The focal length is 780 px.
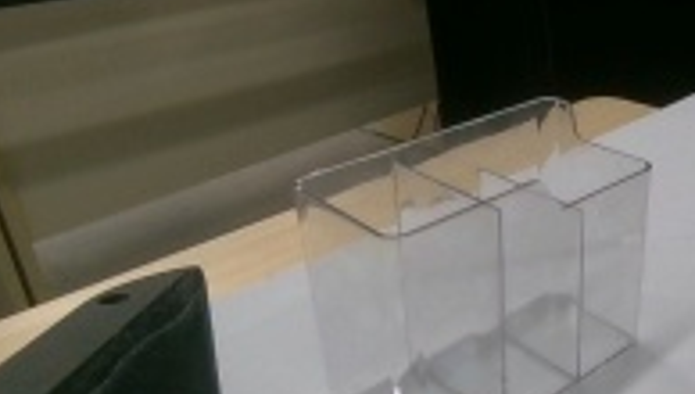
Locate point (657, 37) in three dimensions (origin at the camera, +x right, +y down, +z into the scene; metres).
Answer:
(0.480, -0.251, 1.160)

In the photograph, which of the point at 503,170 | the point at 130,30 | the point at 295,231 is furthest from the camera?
the point at 130,30

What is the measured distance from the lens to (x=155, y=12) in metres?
1.461

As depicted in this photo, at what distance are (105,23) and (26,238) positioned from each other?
388 mm

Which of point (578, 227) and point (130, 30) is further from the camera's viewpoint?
point (130, 30)

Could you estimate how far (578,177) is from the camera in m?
0.320

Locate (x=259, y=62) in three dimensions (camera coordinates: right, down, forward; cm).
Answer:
(-16.2, -26.1, 160.4)

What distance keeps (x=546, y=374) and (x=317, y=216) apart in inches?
4.32

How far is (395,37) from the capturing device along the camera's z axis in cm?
178.4

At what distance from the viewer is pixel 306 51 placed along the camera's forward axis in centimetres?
165.7

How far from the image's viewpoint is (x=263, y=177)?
1.693m

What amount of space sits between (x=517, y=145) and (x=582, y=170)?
0.097ft

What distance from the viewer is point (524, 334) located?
274mm

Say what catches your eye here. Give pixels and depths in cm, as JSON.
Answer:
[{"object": "organiser", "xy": [481, 281], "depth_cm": 25.4}]

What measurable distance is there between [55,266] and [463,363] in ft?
4.435

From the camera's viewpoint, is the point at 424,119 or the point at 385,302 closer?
the point at 385,302

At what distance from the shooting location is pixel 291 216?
1.745ft

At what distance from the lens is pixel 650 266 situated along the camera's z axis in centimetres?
37.9
